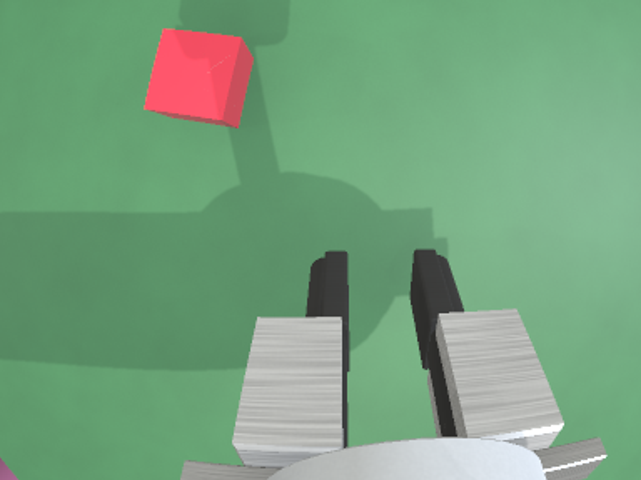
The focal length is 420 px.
nearer the camera, the surface at x=464, y=87 or the block at pixel x=199, y=77 = block at pixel x=199, y=77
viewer distance to the surface at x=177, y=7 (m) = 0.142
depth of the surface at x=464, y=17 (m) = 0.144
the surface at x=202, y=302 observed depth (m) = 0.163
the surface at x=550, y=14 z-depth (m) = 0.143
Euclidean distance the block at pixel x=199, y=77 to the surface at x=550, y=14 (m) = 0.148
lens-to-surface at x=489, y=237 distance (m) = 0.160
direct distance the surface at x=464, y=17–the surface at x=439, y=210 (m) = 0.081
